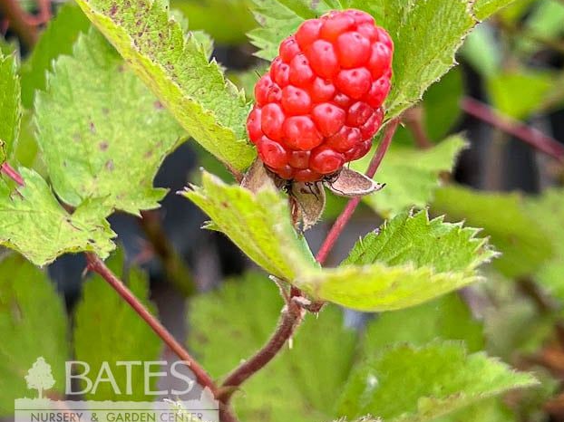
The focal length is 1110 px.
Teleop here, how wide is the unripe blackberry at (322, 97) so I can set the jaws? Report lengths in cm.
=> 1.5 centimetres
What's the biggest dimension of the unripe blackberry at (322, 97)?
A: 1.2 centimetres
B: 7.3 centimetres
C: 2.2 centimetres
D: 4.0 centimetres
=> C
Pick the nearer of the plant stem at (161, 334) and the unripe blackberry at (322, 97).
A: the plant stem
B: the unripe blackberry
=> B
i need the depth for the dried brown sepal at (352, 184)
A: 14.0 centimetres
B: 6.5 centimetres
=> A
